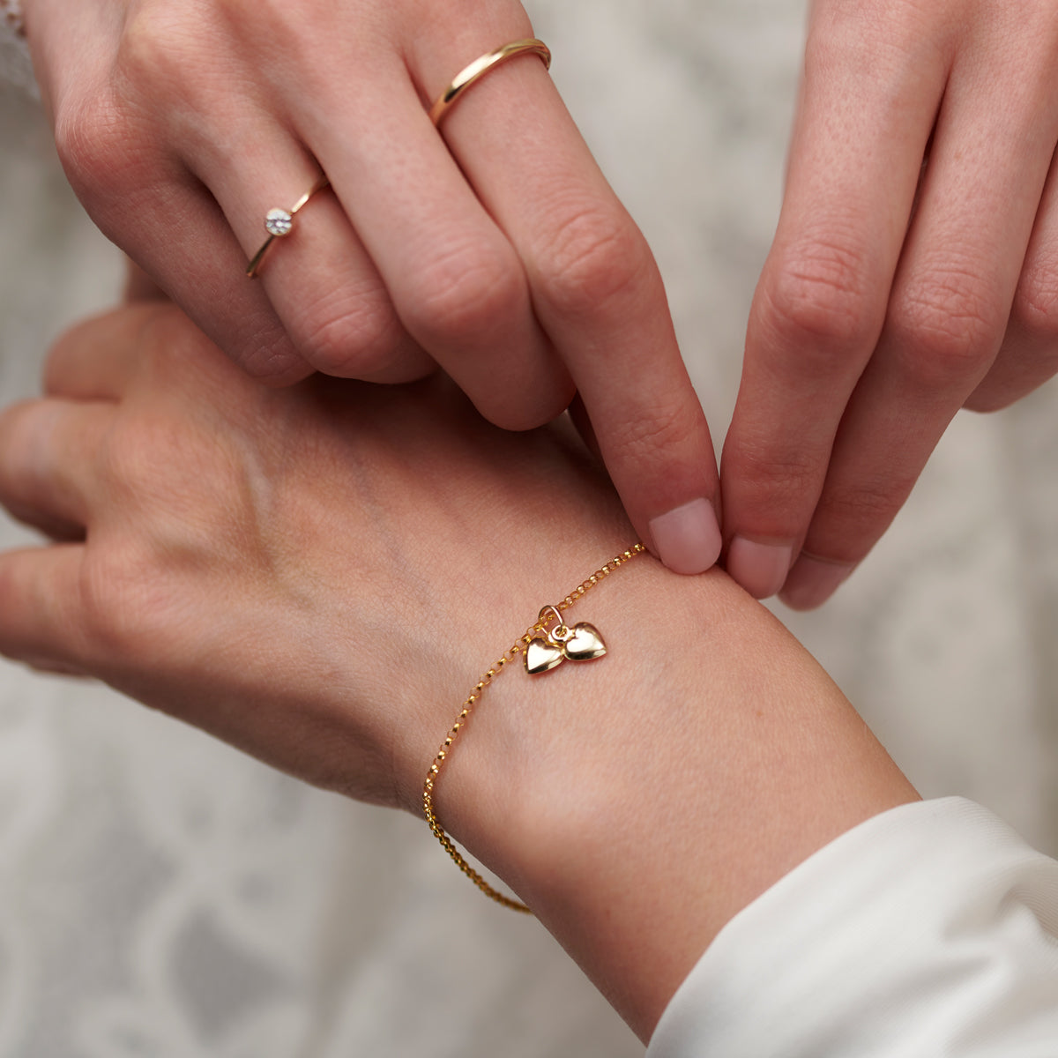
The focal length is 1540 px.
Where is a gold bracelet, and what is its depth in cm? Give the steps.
Location: (536, 661)
Edge pixels: (444, 848), (635, 544)
Size in pixels = sqrt((635 - 444)^2 + (848 - 544)^2) = 359 px
Physical size: about 5.0 cm
Distance from the camera = focal length * physical size / size in pixels = 1540 * 5.0 / 359 = 21.4 cm
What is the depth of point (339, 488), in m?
0.23
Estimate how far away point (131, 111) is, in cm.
20.8
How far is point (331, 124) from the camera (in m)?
0.20
